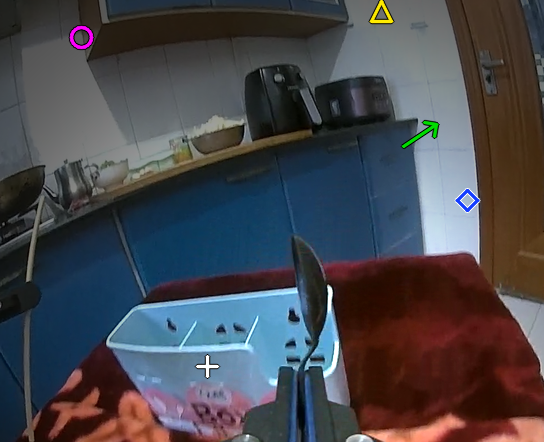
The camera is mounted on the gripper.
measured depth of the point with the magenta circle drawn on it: 1.027 metres.
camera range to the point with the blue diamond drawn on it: 1.311 metres.
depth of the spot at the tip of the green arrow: 1.317 metres.
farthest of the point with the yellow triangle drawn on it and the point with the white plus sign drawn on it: The point with the yellow triangle drawn on it.
